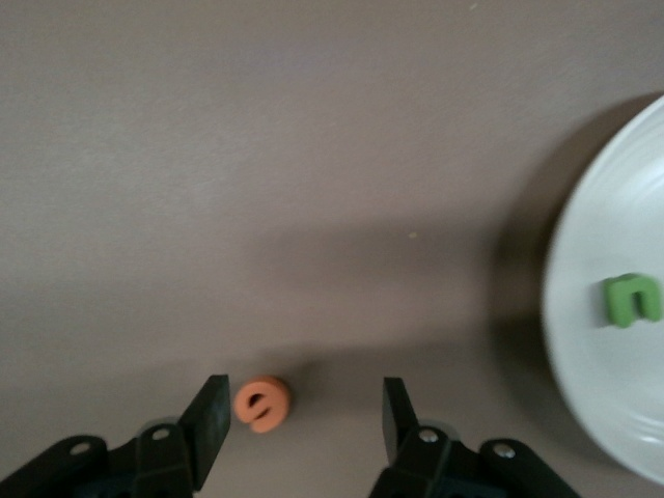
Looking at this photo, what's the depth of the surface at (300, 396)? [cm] 20.5 cm
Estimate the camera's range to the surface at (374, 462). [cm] 21.0 cm
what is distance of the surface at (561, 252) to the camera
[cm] 18.2 cm
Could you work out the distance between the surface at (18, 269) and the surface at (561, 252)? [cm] 25.9 cm
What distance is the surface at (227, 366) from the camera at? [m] 0.203 m
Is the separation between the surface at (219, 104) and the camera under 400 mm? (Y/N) Y
